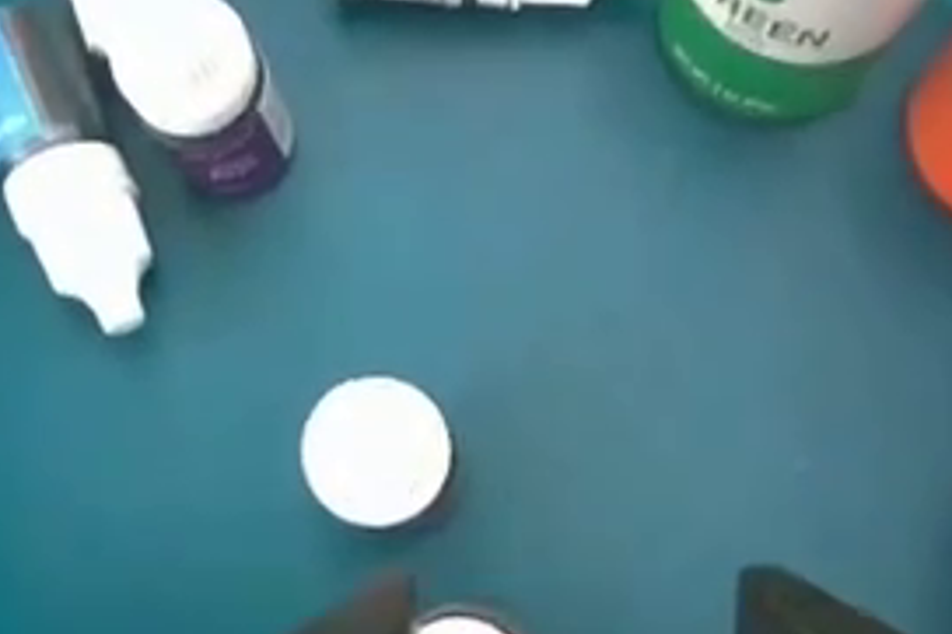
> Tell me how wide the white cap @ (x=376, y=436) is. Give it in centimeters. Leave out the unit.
1.7
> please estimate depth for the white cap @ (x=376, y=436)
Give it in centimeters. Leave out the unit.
12.6
